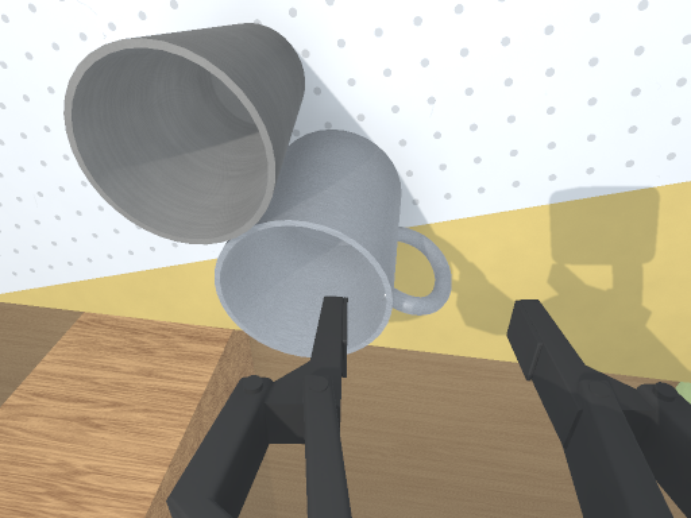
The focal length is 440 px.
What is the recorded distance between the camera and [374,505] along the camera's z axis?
2217 mm

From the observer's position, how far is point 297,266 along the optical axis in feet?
0.98

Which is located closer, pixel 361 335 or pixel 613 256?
pixel 361 335

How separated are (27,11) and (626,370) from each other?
1.640ft

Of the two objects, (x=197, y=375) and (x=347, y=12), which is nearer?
(x=347, y=12)

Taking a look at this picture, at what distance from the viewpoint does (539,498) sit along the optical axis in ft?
6.43

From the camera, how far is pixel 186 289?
38.6cm

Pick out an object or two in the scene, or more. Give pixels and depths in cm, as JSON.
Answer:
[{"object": "mug", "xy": [319, 265], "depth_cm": 30.7}, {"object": "cup", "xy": [186, 127], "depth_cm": 24.4}]

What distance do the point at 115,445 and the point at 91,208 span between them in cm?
96.9

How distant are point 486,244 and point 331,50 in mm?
167

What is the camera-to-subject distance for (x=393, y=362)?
1.56m

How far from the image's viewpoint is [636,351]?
35.6 centimetres

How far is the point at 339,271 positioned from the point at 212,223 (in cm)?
11.4

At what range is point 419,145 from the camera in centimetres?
27.7

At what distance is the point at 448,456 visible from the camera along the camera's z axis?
6.113 ft

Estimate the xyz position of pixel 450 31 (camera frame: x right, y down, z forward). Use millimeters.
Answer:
(56, -122, 238)

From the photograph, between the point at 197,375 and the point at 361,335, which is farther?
the point at 197,375

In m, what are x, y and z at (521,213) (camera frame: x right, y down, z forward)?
(0.119, -0.031, 0.298)
